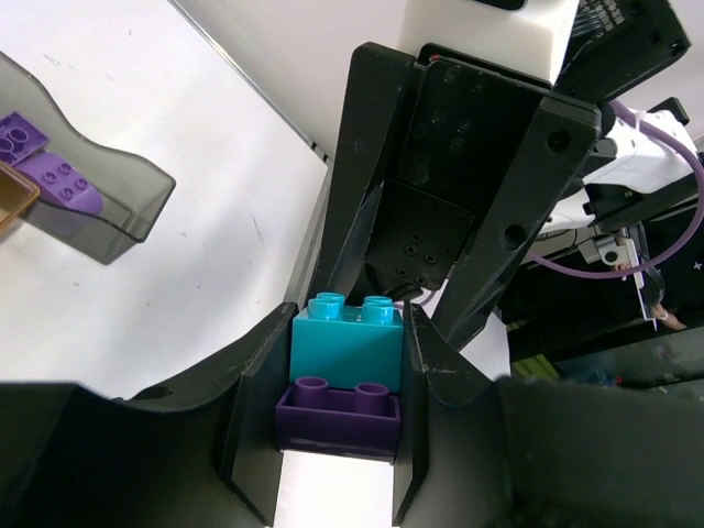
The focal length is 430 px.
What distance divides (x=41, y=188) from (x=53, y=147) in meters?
0.061

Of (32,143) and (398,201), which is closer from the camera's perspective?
(398,201)

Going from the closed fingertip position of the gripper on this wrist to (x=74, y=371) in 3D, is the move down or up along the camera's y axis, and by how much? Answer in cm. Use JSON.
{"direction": "down", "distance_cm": 6.4}

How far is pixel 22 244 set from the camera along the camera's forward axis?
33.8 cm

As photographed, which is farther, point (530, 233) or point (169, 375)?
point (169, 375)

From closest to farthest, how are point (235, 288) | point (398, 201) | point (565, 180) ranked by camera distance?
point (565, 180) → point (398, 201) → point (235, 288)

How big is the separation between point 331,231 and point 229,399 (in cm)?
9.2

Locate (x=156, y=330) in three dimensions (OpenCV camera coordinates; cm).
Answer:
(-18.0, 5.8, 39.6)

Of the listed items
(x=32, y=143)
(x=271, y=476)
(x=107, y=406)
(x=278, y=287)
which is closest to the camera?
(x=107, y=406)

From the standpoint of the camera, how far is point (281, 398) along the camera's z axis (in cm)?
11.6

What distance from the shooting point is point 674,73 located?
59.1cm

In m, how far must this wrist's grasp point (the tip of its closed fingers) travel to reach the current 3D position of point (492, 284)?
0.056

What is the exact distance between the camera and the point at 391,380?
119 millimetres

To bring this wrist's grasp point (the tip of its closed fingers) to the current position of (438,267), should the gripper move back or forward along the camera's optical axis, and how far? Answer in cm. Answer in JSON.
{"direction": "forward", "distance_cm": 5.0}

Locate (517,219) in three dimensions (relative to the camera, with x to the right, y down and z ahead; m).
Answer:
(0.056, -0.016, 0.145)

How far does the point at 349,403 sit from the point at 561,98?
11.7cm

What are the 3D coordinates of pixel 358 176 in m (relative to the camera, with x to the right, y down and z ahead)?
(0.002, -0.033, 0.158)

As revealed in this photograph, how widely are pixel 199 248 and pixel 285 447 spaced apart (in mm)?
396

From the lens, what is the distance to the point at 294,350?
12.3cm

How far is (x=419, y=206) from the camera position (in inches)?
7.26

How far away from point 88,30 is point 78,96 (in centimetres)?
9.7

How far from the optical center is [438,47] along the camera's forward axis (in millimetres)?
157

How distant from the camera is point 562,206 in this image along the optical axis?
0.482 m

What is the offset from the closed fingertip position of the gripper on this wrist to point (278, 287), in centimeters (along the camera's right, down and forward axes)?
(-8.5, 0.8, 39.0)

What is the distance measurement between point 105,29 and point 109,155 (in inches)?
8.35

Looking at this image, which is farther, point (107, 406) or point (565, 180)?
point (565, 180)

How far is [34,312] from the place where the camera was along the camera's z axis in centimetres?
32.7
